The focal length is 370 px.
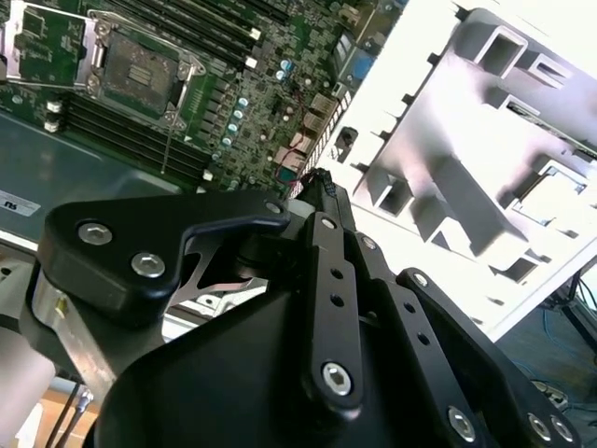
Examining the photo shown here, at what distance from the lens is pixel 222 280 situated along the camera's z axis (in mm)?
110

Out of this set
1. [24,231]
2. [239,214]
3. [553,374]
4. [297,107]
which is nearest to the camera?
[239,214]

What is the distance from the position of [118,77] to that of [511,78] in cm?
35.1

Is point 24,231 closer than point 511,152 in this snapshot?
Yes

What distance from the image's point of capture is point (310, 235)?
11.2 centimetres

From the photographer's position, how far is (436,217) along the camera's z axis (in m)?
0.377

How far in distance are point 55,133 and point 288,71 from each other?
0.234 m

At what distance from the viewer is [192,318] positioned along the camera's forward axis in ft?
0.882

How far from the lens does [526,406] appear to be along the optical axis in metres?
0.083

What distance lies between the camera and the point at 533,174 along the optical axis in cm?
37.3

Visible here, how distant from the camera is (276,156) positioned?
0.330 m

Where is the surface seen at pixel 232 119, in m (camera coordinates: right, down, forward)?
(-0.060, -0.095, 0.342)

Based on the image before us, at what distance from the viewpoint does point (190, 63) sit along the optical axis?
317 mm

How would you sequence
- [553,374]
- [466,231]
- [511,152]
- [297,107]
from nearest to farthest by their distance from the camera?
[466,231]
[297,107]
[511,152]
[553,374]

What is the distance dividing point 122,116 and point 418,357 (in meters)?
0.350

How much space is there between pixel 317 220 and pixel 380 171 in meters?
0.275

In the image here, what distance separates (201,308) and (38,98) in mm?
258

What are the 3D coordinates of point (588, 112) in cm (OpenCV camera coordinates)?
(27.1, -10.1, 34.0)

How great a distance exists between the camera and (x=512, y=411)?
81mm

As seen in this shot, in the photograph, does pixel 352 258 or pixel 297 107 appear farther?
pixel 297 107

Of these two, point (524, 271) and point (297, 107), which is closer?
point (297, 107)

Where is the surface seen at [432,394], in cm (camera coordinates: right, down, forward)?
(2.6, 3.3, 7.0)

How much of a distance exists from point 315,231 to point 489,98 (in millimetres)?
305
